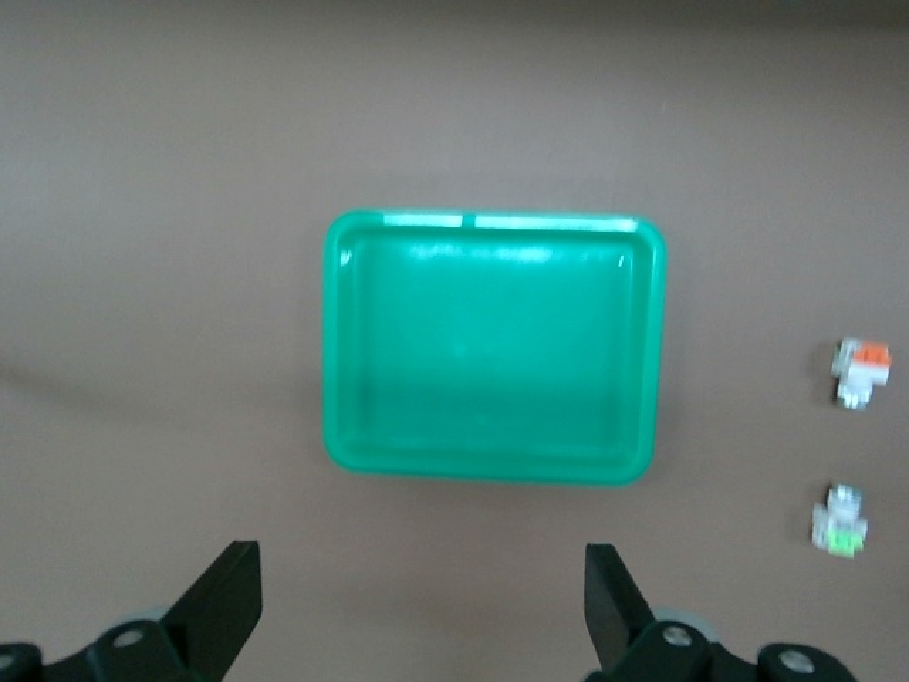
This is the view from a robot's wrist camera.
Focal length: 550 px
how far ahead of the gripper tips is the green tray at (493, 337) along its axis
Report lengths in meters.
Around 0.409 m forward.
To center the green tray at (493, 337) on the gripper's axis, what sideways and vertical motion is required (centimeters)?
It's 4.5 cm right and 3.7 cm up in the gripper's frame.
